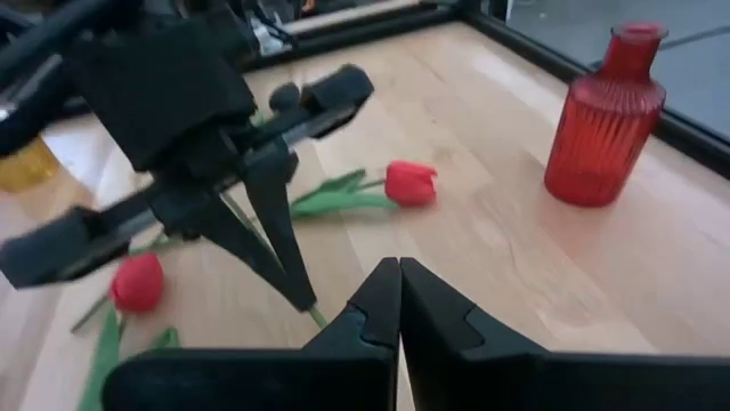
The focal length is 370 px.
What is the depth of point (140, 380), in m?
0.035
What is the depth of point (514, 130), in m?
0.377
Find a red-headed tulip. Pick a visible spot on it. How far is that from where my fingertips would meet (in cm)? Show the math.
Where the fingertips would meet: pixel (402, 270), depth ≈ 10.9 cm
Red-headed tulip: pixel (412, 182), depth ≈ 30.5 cm
Ahead = object depth - fingertip depth = 30.5 - 10.9 = 19.6 cm
Right of the fingertips ≈ 2.7 cm
Down from the fingertips ≈ -3.9 cm
Distance = sqrt(ahead^2 + right^2 + down^2) = sqrt(19.6^2 + 2.7^2 + (-3.9)^2) = 20.2 cm
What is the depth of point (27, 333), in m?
0.273
